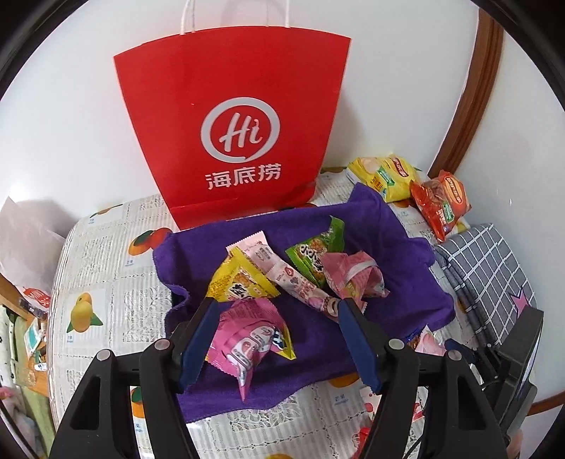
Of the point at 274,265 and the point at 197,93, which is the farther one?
the point at 274,265

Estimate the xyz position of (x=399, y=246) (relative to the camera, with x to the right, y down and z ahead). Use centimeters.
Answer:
(17.8, 0.3, 28.1)

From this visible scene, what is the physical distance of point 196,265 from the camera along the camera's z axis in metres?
0.267

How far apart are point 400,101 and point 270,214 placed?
0.378 meters

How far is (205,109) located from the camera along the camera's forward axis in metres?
0.171

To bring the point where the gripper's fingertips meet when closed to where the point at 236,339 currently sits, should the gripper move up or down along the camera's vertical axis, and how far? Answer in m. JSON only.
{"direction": "down", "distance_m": 0.044}

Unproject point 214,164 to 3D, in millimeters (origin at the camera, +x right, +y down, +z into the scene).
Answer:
(-75, -94, 234)

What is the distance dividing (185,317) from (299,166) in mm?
232

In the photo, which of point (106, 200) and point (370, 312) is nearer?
point (370, 312)

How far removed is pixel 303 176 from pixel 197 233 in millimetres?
166

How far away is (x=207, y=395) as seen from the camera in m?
0.157

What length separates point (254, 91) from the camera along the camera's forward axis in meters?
0.169

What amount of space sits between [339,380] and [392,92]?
1.634ft

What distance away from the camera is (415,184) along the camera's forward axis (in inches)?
13.73

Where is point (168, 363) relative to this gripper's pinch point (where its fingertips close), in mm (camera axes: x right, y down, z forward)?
(-41, 9, -66)

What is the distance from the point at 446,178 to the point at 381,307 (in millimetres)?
331

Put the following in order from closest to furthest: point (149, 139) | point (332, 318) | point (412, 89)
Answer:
point (149, 139)
point (332, 318)
point (412, 89)

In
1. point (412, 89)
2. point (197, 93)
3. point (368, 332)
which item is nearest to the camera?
point (368, 332)

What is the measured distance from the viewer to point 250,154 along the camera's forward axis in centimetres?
23.6

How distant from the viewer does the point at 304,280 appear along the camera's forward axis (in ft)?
0.816

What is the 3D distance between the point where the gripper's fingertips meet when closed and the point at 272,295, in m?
0.103

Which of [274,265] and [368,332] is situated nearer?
[368,332]

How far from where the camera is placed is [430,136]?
0.421m

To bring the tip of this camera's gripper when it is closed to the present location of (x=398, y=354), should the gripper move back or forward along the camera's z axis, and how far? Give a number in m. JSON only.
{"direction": "back", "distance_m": 0.066}

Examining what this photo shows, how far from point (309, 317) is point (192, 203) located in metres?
0.216

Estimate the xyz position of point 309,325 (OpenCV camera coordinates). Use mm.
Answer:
(35, 93, 236)

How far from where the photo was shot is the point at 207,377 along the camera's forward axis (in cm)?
18.2
